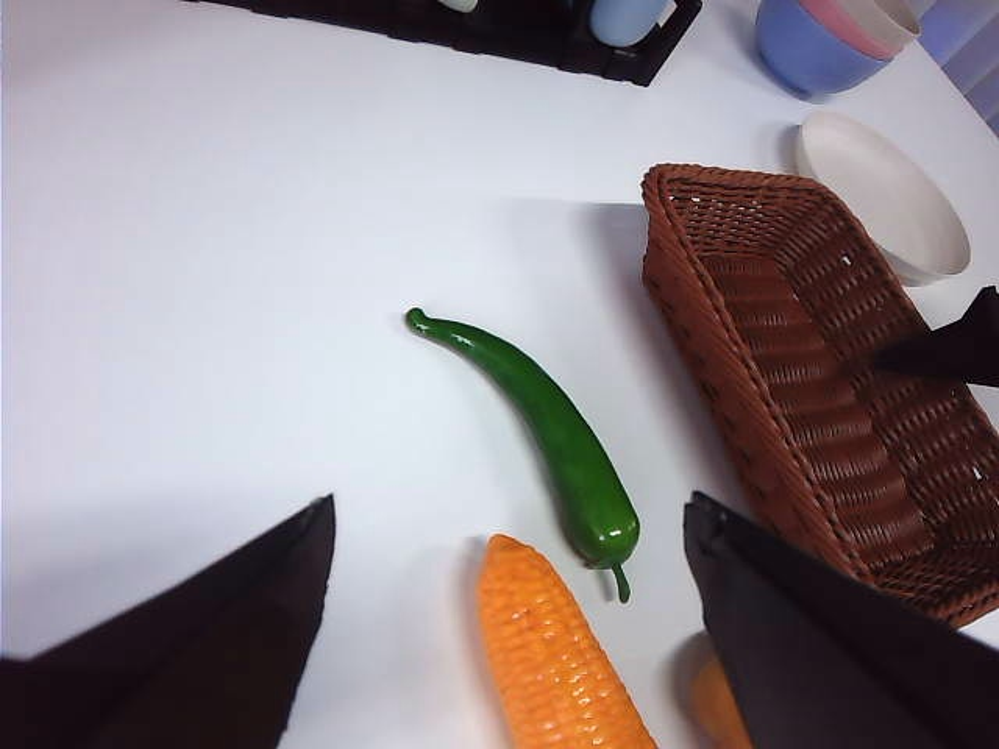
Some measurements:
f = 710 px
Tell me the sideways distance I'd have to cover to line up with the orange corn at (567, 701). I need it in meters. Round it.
Right: 0.02 m

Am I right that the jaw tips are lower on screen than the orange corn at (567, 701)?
No

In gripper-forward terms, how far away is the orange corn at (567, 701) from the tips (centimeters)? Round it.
About 8 cm

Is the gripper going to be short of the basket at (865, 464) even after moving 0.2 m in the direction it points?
Yes

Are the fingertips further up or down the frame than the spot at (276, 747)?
Up

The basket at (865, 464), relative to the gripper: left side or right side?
Right

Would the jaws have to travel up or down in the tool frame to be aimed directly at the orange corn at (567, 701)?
Down

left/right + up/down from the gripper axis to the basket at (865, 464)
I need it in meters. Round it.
Right: 0.22 m, down: 0.14 m

